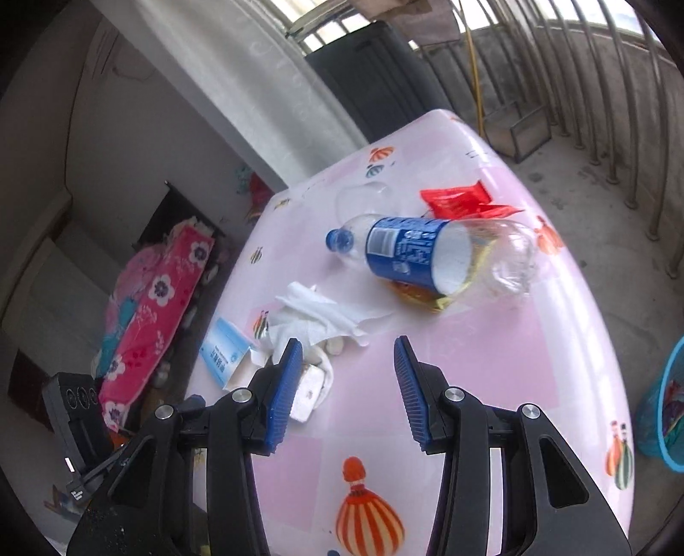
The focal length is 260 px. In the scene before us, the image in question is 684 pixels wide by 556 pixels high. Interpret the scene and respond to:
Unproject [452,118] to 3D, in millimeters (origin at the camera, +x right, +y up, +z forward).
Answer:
(215, 336, 433)

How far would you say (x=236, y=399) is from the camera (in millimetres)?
70

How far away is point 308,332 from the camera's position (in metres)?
0.24

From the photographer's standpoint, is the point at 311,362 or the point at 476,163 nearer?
the point at 311,362

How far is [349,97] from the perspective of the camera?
798 mm

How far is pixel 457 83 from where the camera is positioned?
3.450 ft

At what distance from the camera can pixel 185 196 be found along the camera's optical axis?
5.905 feet

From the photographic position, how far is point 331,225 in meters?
0.39

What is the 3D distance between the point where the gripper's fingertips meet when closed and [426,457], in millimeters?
95

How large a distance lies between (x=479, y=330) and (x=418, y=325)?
0.05 metres

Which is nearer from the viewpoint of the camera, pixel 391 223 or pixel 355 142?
pixel 391 223

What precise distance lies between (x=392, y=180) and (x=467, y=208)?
0.19 m

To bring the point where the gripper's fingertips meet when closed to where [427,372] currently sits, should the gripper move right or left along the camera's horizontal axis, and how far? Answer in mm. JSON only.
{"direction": "right", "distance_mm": 27}

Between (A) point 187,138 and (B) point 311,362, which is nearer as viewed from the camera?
(B) point 311,362

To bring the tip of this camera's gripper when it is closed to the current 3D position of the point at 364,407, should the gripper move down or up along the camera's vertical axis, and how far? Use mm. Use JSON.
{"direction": "down", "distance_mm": 60}

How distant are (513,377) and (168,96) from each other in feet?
7.21

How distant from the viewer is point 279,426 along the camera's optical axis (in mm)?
71

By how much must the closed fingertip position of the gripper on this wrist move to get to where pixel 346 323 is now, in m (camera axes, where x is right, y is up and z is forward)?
(-0.002, 0.002, 0.105)

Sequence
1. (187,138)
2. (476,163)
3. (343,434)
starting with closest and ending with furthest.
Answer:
(343,434) < (476,163) < (187,138)

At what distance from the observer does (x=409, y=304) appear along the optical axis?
0.749 feet

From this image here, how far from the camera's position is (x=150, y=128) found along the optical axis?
1.33m

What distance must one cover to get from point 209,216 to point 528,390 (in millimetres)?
2316

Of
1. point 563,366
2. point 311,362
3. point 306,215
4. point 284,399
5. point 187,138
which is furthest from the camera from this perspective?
point 187,138

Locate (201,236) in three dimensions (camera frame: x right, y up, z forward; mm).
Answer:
(-1179, 378, 1878)

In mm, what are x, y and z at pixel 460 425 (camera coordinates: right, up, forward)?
(31, -39, 61)

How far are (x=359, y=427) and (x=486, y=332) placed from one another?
11.9 cm

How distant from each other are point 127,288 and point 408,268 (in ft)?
7.43
